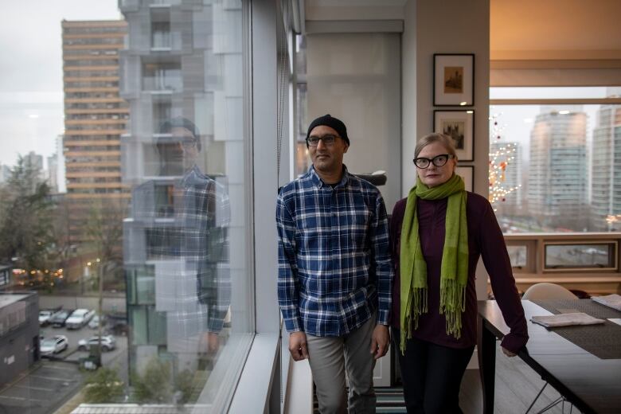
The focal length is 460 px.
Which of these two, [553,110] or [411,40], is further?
[553,110]

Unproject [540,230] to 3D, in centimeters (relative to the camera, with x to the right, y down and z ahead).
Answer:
(297, 30, 589)

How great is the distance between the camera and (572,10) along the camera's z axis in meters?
3.94

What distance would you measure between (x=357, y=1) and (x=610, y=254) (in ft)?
15.5

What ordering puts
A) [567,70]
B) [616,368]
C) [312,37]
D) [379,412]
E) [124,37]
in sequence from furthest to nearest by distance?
1. [567,70]
2. [312,37]
3. [379,412]
4. [616,368]
5. [124,37]

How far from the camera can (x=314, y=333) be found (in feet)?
5.46

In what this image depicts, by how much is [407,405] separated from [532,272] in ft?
15.3

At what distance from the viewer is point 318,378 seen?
5.65 ft

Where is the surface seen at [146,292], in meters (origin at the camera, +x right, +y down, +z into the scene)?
(-0.26, 0.13, 0.72)

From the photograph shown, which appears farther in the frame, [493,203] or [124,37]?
[493,203]

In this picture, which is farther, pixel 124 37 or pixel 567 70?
pixel 567 70

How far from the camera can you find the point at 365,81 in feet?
13.0

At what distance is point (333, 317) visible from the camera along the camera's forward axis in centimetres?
163

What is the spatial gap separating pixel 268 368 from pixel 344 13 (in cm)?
307

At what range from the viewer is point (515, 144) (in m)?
5.86

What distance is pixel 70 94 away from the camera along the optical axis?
0.51m

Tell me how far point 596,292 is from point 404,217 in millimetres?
5181

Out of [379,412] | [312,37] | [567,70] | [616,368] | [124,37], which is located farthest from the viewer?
[567,70]

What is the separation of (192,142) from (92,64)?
47 cm

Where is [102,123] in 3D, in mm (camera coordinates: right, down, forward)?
(-259, -103, 566)

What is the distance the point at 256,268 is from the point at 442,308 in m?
0.78

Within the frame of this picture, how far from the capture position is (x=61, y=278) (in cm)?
48

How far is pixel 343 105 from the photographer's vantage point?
397 cm
